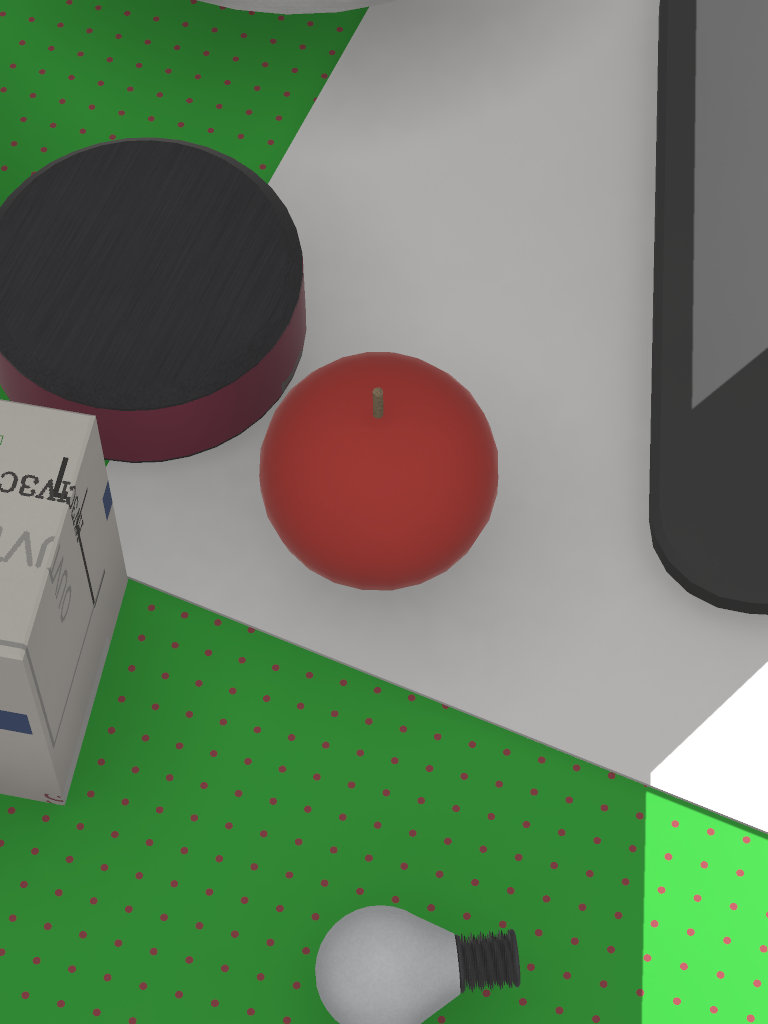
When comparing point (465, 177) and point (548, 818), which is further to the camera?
point (465, 177)

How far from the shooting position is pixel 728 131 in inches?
28.56

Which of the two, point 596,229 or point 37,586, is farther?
point 596,229

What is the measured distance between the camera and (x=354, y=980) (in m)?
0.59

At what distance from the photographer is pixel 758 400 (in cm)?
68.3

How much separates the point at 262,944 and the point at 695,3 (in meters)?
0.30

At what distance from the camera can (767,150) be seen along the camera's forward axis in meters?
0.72

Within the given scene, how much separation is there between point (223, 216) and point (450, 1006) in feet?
0.70

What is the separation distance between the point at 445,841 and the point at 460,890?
13 millimetres

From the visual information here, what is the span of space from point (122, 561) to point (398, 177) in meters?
0.15

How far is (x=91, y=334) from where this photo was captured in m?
0.66

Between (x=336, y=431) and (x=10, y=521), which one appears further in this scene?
(x=336, y=431)

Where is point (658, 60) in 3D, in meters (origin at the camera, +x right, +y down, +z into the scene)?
(0.078, -0.128, 0.744)

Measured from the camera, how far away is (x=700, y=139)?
28.50 inches

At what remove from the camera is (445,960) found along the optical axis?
23.48 inches

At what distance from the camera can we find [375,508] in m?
0.62

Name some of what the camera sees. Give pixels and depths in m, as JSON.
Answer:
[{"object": "bulb", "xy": [405, 966], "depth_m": 0.591}]

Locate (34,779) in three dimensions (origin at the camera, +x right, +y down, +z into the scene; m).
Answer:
(-0.084, 0.064, 0.629)
